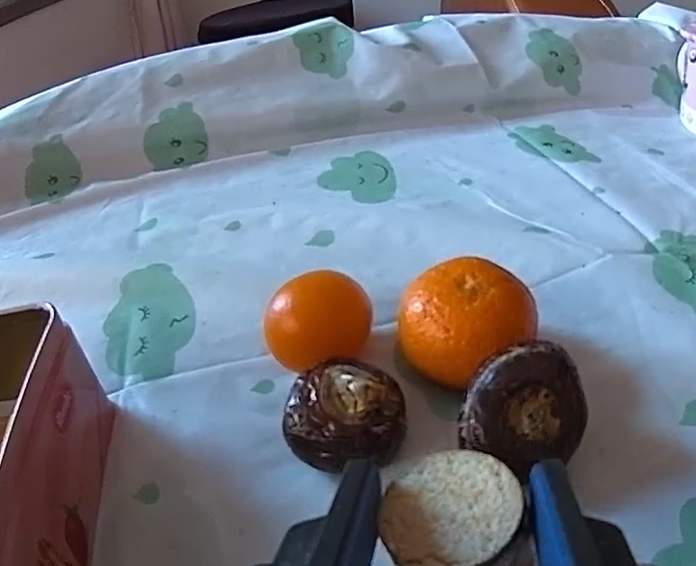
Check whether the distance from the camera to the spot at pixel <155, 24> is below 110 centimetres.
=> no
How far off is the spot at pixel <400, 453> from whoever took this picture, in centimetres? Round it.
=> 16 centimetres
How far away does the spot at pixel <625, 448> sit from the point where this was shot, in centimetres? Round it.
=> 15 centimetres
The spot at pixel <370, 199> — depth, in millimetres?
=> 288 millimetres
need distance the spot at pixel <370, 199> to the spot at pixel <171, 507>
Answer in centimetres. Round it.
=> 19 centimetres
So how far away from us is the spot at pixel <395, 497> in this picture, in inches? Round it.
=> 4 inches
